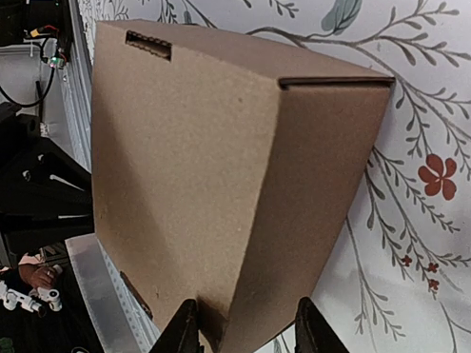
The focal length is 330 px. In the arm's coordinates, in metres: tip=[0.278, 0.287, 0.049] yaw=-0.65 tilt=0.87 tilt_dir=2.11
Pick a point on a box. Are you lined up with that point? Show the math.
Box: at (232, 138)
Where the gripper would land if it went straight down: (246, 312)
Gap right in the picture ~ 0.011 m (measured parallel to the ground, though from here the point appears left of the landing spot)
Gap up in the picture ~ 0.057 m
Picture right, in the arm's axes = (cos(yaw), sin(yaw)) = (cos(-0.65), sin(-0.65)) = (0.796, -0.605)
Picture up, in the arm's axes = (-sin(yaw), cos(yaw)) = (0.605, 0.796)
Move = gap right * picture right + gap up * picture up = 0.011 * (0.796, -0.605) + 0.057 * (0.605, 0.796) = (0.043, 0.039) m
Target = tip + move = (0.278, 0.287) + (0.043, 0.039) = (0.321, 0.326) m
Distance to move = sqrt(0.043**2 + 0.039**2) = 0.058 m
Lined up (within 0.02 m)? 0.058 >= 0.02, so no
